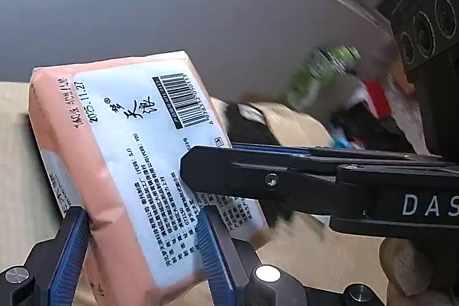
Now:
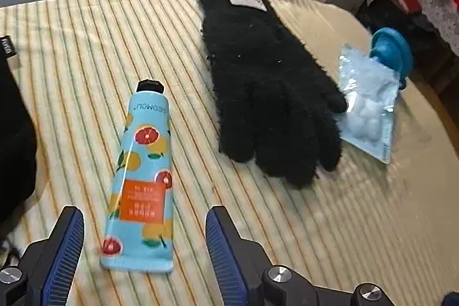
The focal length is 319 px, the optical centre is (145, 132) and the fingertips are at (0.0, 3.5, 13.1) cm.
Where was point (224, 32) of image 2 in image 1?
[237, 136]
